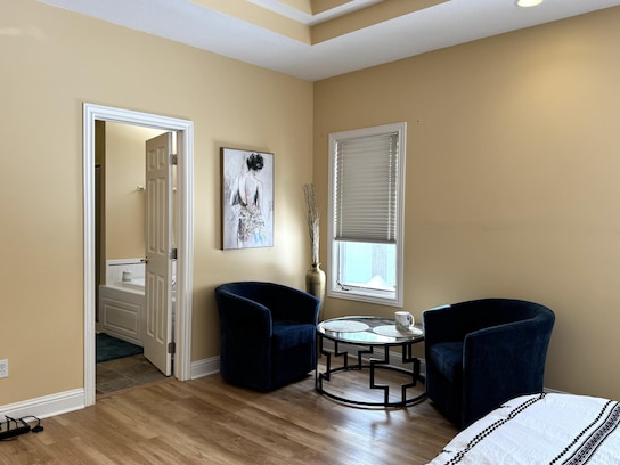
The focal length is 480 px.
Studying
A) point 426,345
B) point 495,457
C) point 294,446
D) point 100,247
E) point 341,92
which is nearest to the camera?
point 495,457

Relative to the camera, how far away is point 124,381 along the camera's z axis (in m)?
4.03

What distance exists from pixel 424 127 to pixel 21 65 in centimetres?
307

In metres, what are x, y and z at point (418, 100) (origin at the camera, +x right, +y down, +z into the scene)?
(0.96, -1.16, 4.21)

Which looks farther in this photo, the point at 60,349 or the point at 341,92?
the point at 341,92

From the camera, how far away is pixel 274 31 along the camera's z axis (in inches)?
145

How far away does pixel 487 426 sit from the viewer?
5.48 ft

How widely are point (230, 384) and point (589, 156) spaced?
10.5 feet

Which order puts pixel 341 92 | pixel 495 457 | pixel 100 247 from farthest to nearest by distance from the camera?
pixel 100 247, pixel 341 92, pixel 495 457

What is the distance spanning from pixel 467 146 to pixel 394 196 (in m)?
0.81

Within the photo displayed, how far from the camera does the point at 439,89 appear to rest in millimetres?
4068

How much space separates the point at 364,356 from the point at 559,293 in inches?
73.5

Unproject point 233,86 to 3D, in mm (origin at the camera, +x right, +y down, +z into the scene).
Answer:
(-696, -1325, 4324)

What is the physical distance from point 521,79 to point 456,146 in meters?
0.69

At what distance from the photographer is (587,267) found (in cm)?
333

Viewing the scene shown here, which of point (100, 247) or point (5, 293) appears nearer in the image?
point (5, 293)

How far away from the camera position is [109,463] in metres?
2.68

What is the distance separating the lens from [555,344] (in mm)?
3468

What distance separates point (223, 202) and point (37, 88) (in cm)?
166

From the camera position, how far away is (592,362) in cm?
330

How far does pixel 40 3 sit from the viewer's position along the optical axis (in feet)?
10.3

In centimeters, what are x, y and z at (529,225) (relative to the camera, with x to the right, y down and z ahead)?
(164, -6, 360)
